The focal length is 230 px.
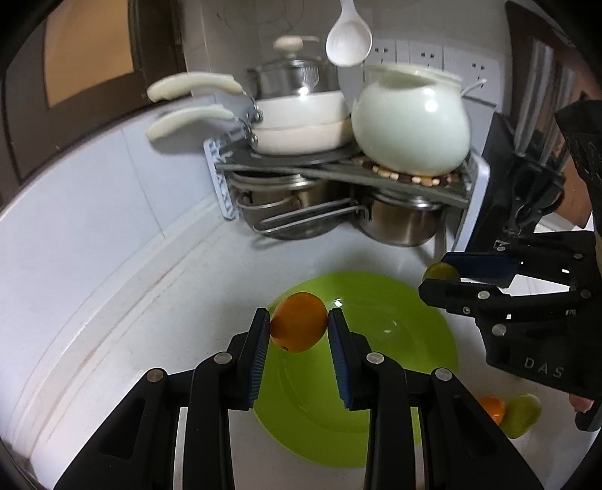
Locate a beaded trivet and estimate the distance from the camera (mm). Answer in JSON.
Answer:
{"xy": [406, 176], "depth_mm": 236}

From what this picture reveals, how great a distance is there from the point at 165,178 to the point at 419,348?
16.61 inches

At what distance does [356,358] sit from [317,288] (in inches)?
7.92

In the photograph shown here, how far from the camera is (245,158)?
0.330 m

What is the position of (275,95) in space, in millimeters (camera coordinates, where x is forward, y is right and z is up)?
(264, -32, 219)

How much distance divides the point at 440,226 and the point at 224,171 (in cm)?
39.1

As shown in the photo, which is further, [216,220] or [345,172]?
[216,220]

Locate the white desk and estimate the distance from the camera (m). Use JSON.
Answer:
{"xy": [150, 320], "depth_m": 0.279}

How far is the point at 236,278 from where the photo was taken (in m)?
0.330

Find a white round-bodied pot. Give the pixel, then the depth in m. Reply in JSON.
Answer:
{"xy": [412, 124], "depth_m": 0.186}

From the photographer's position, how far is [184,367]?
22.7 centimetres

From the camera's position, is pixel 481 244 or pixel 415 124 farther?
pixel 481 244

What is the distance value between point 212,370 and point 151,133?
1.052 ft

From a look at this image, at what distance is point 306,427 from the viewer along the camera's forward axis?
0.165 meters

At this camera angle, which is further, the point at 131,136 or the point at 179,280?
the point at 179,280

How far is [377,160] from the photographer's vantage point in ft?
0.812

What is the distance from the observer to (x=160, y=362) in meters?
0.231

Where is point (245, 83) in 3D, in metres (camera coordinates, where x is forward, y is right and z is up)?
(0.278, -0.081, 0.263)

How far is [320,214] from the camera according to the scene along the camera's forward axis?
32.4 centimetres

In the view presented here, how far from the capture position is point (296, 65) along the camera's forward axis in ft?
0.769
